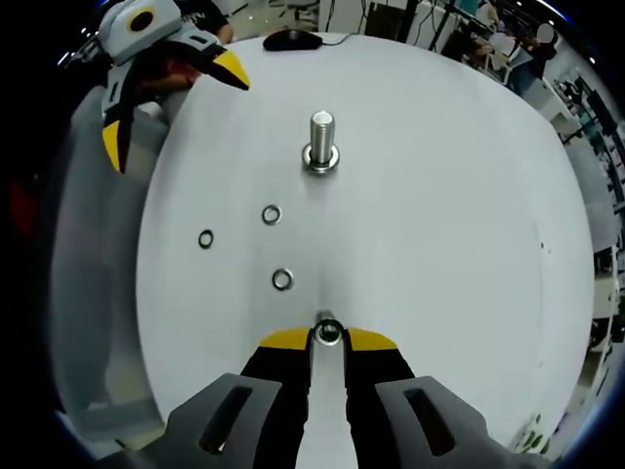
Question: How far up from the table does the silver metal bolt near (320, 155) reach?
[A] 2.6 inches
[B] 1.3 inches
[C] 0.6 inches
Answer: [A]

